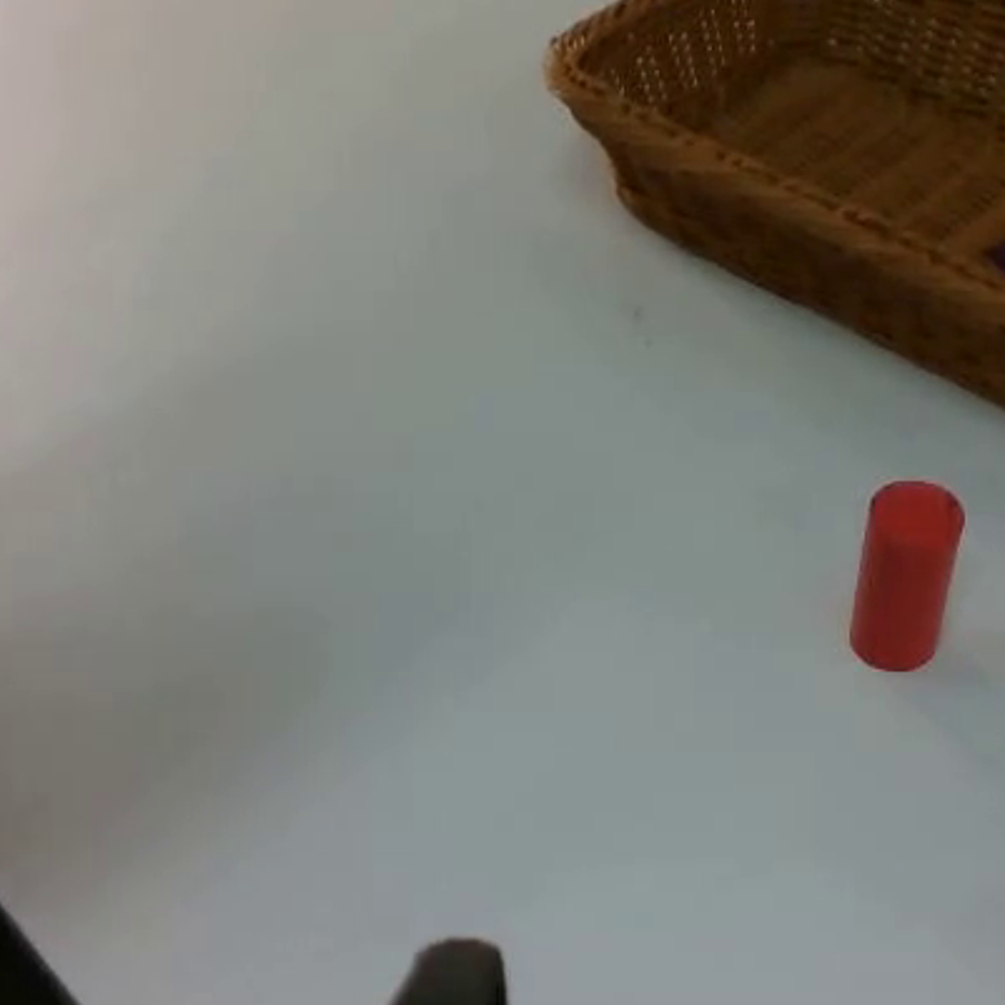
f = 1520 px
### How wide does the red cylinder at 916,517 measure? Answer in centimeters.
2.7 cm

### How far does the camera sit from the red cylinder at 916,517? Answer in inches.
18.2 in

